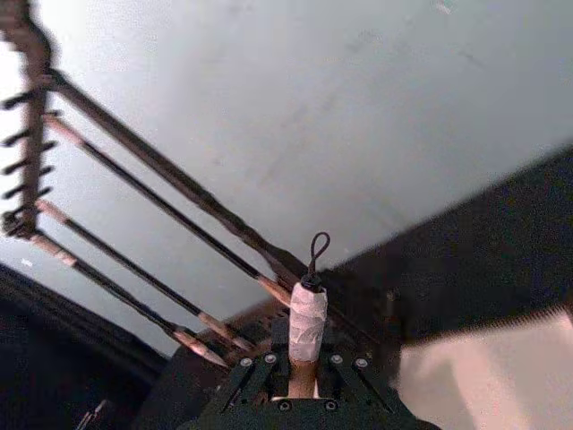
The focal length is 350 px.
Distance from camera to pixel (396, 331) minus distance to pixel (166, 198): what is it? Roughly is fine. About -234 millimeters
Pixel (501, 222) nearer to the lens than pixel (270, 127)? Yep
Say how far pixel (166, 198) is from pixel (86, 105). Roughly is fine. About 318 millimeters
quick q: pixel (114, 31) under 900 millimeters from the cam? Yep
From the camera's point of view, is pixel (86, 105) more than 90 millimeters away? Yep
